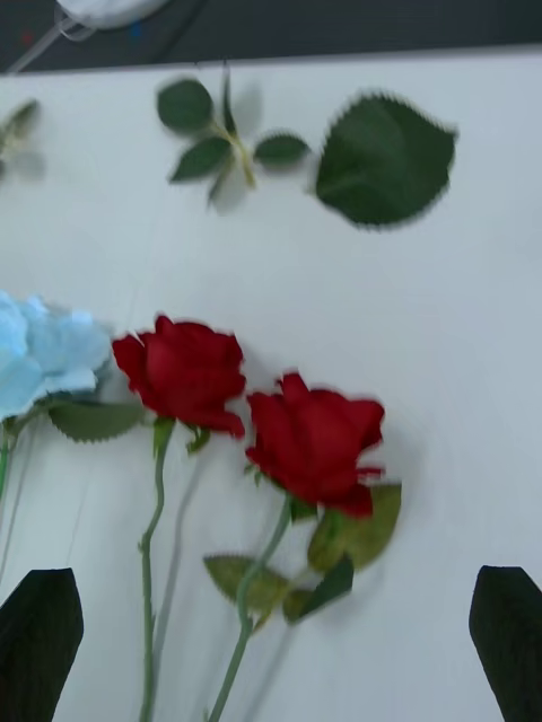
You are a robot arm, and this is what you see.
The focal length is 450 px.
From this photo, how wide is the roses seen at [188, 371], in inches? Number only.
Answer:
3.2
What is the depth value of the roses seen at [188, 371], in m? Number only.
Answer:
0.252
